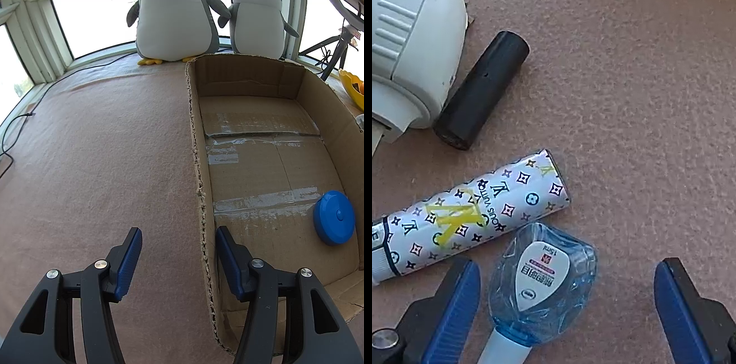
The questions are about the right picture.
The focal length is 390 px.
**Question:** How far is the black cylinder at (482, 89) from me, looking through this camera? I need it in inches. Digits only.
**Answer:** 5.7

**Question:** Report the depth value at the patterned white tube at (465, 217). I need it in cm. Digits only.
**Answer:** 12.8

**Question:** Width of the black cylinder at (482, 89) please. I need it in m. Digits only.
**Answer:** 0.016

